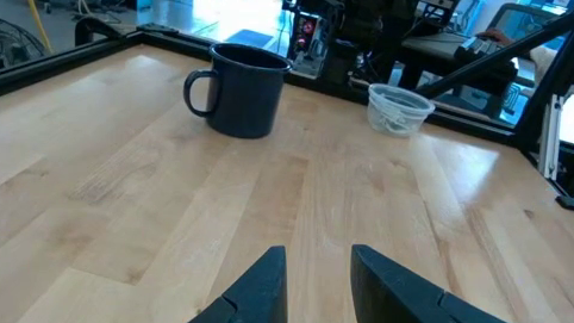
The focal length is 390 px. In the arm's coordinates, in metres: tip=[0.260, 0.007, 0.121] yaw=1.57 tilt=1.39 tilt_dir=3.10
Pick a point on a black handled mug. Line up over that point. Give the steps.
Black handled mug: pixel (247, 72)
Spot straight below the gripper: below the image
Gap right in the image ≈ -0.040 m
Gap up in the image ≈ 0.353 m
Image right, in the arm's axes = (cos(yaw), sin(yaw)) = (cos(1.57), sin(1.57)) = (0.001, 1.000)
Image up, in the arm's axes = (-sin(yaw), cos(yaw)) = (-1.000, 0.001)
Move = gap right * image right + gap up * image up = -0.040 * (0.001, 1.000) + 0.353 * (-1.000, 0.001) = (-0.353, -0.040) m
Goal = tip + move = (0.260, 0.007) + (-0.353, -0.040) = (-0.093, -0.033) m
Length of the move = sqrt((-0.353)^2 + (-0.040)^2) = 0.355 m
Lined up before moving (within 0.02 m)? 0.355 >= 0.02, so no
